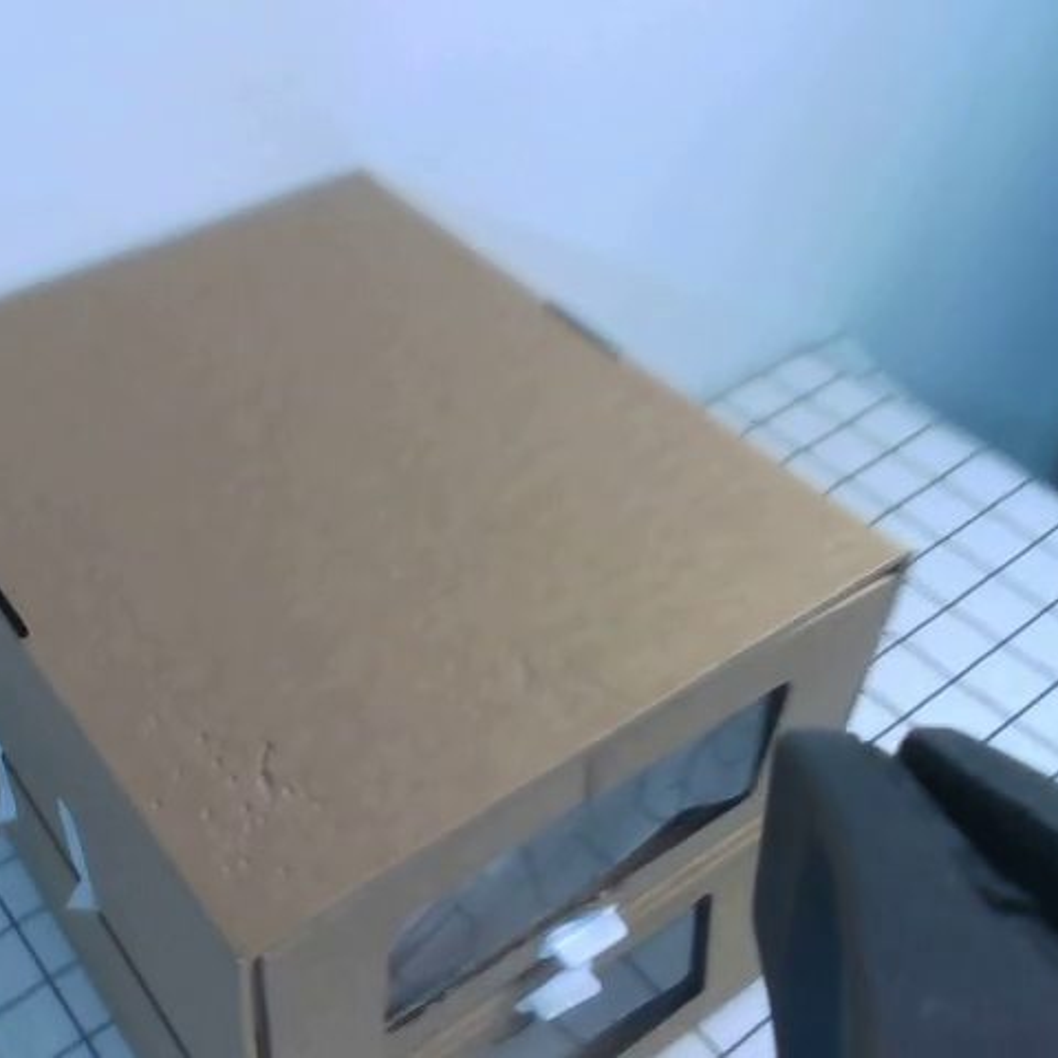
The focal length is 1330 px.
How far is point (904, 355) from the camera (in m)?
1.14
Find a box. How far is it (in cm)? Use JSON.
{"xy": [318, 567], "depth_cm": 50.2}
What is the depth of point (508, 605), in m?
0.49
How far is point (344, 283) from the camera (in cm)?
64.0
